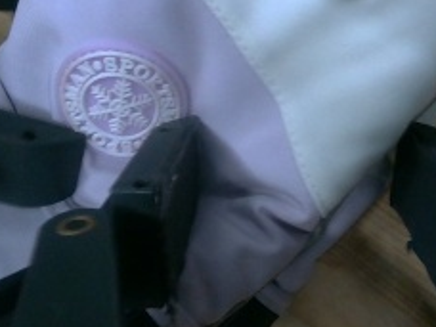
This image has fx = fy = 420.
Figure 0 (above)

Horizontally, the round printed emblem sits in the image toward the left.
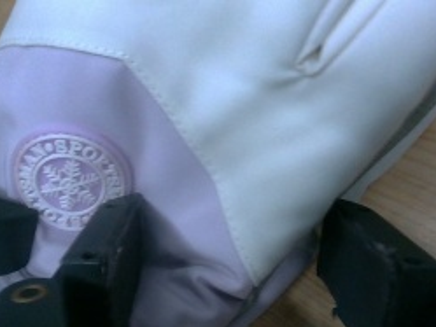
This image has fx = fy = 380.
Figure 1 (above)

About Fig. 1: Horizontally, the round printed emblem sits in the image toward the left.
